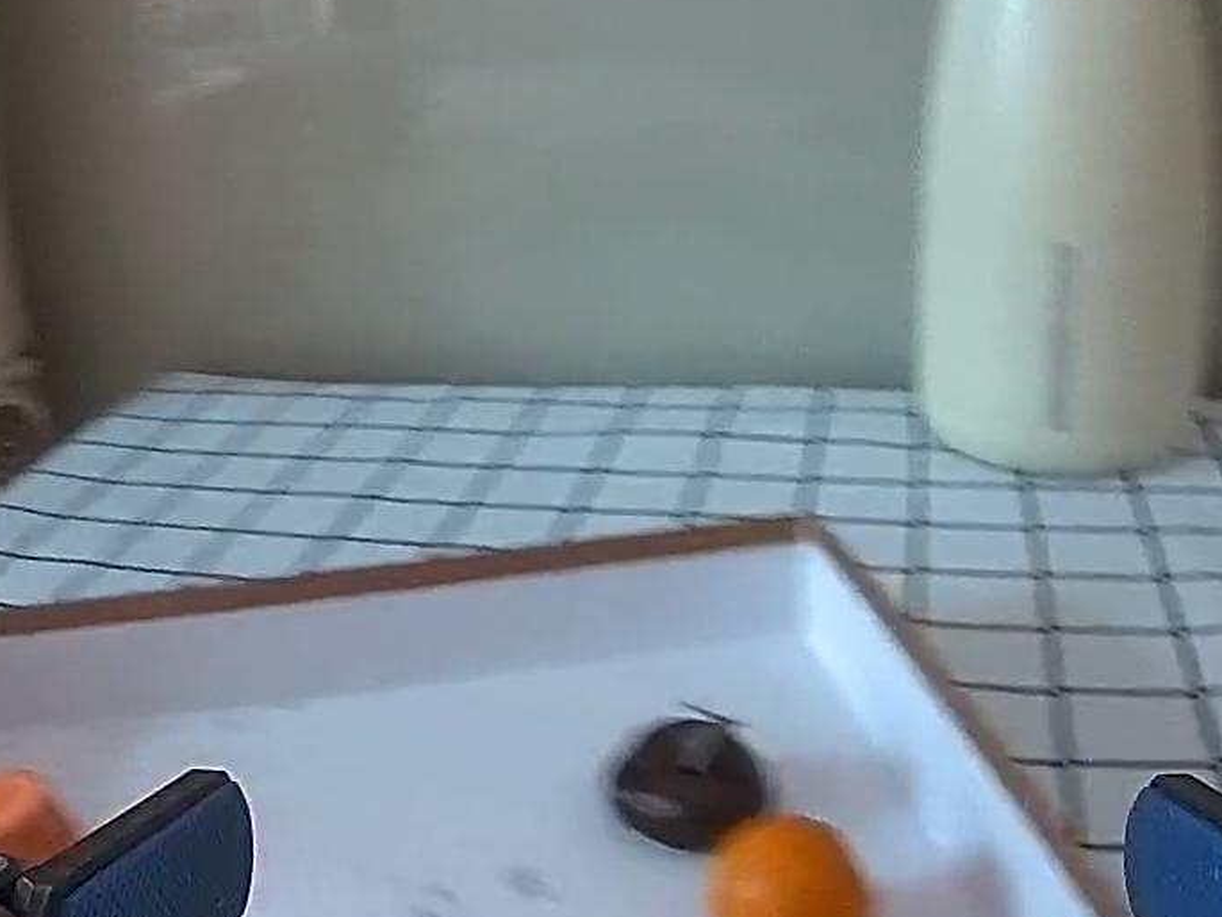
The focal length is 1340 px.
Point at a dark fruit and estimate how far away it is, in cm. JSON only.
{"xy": [684, 784], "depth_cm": 34.3}
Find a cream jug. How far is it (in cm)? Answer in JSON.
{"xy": [1062, 193], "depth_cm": 52.3}
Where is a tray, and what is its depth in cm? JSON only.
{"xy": [928, 657], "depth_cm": 36.8}
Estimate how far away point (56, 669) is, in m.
0.393
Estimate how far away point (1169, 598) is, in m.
0.469
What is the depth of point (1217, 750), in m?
0.383
